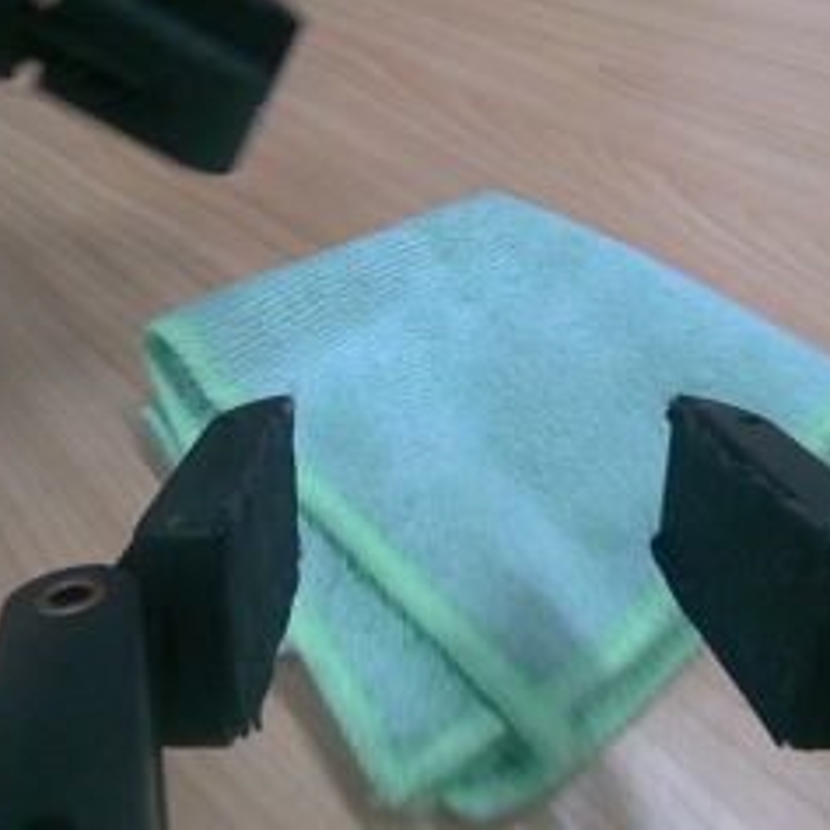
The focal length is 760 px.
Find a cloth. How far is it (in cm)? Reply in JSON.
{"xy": [499, 446], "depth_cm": 16.0}
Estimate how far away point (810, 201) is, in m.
0.242
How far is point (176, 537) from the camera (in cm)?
7.1
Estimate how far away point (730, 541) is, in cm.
7.8
